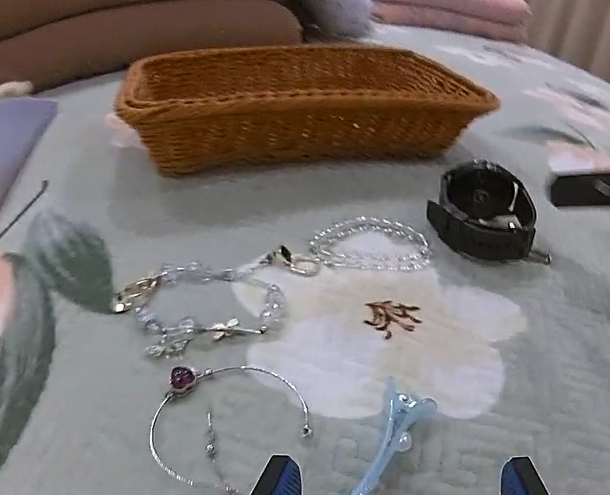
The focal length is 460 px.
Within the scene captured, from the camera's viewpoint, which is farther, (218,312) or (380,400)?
(218,312)

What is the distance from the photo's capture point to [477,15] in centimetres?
139.8

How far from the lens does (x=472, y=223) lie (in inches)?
9.82

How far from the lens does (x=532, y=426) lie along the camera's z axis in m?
0.161

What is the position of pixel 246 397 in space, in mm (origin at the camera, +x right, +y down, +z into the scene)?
(-24, 57, 172)

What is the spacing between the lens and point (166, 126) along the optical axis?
284 millimetres

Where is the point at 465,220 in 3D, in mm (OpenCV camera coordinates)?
(90, -18, 252)

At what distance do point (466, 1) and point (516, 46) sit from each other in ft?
0.809

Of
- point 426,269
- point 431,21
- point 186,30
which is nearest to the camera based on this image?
point 426,269

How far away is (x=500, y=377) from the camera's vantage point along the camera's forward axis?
183 mm

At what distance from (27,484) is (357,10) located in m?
0.911

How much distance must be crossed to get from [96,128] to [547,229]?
0.425 metres

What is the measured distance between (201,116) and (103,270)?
108mm

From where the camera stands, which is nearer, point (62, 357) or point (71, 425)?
point (71, 425)

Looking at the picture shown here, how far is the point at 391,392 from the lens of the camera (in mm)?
174

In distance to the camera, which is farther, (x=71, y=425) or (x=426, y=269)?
(x=426, y=269)

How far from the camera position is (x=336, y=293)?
22.5 cm

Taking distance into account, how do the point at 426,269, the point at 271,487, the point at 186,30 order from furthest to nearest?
the point at 186,30 → the point at 426,269 → the point at 271,487

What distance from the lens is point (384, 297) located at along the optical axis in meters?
0.223

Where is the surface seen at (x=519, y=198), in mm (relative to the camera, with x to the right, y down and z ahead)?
(135, -36, 272)

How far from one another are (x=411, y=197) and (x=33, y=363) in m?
0.253

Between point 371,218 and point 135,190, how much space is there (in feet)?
0.545

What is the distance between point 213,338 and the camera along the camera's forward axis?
0.197 metres
